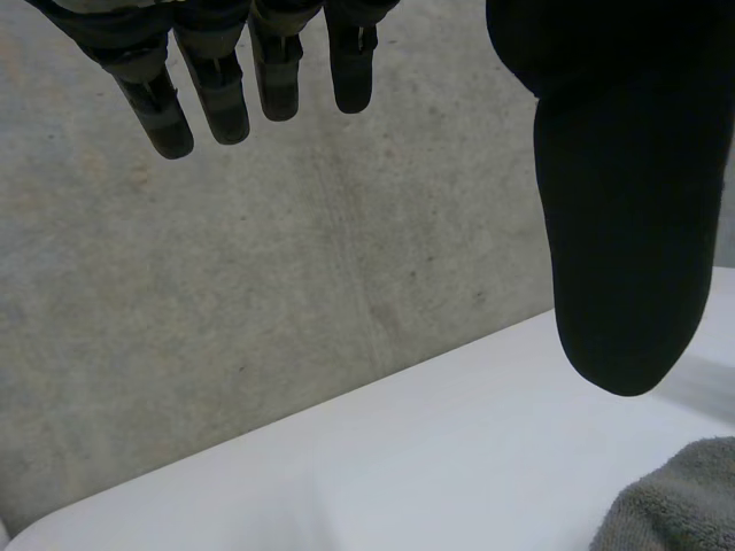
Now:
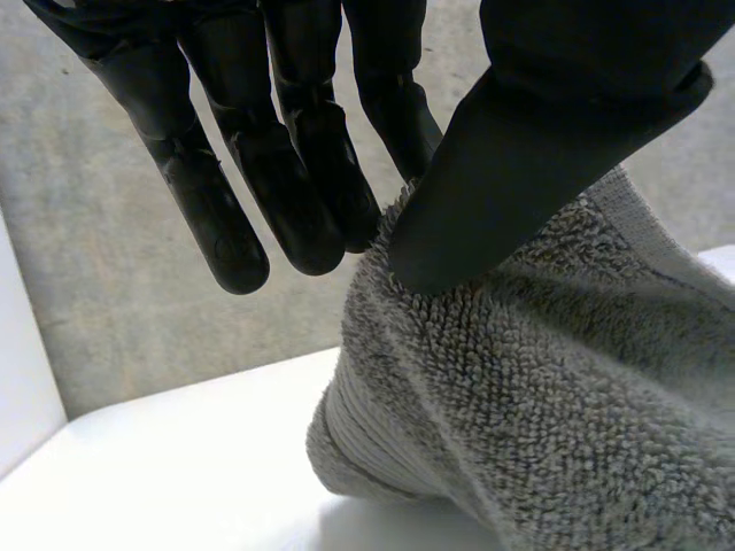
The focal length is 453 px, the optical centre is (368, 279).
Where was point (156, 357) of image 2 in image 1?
[102, 454]
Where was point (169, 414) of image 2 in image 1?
[123, 525]
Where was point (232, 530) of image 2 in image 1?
out of view
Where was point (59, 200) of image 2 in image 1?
out of view
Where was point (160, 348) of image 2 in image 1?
[105, 444]
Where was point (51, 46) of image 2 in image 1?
out of view
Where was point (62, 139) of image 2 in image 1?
out of view
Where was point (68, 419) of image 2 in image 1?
[10, 534]
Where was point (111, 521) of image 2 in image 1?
out of view
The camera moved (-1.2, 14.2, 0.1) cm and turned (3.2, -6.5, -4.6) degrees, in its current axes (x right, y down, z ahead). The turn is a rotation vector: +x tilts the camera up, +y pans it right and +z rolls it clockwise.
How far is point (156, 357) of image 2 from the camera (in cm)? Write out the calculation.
Match in image 1: (102, 454)
Lens distortion: small
Without the rotation = (102, 454) rotated by (-3.2, 6.5, 4.6) degrees = (149, 453)
Parallax in y = 453 - 357 = 96 px
Pixels from centre = 453 - 279 = 174 px
Depth = (focal length * move down - pixels from centre * move ahead) / parallax = (453 * 14.2 - 174 * 0.1) / 96 = (6432.6 - 17.4) / 96 = 6415.2 / 96 = 66.8 cm
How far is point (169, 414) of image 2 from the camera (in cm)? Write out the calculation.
Match in image 1: (123, 525)
Lens distortion: small
Without the rotation = (123, 525) rotated by (-3.2, 6.5, 4.6) degrees = (161, 526)
Parallax in y = 526 - 414 = 112 px
Pixels from centre = 526 - 279 = 247 px
Depth = (focal length * move down - pixels from centre * move ahead) / parallax = (453 * 14.2 - 247 * 0.1) / 112 = (6432.6 - 24.7) / 112 = 6407.9 / 112 = 57.2 cm
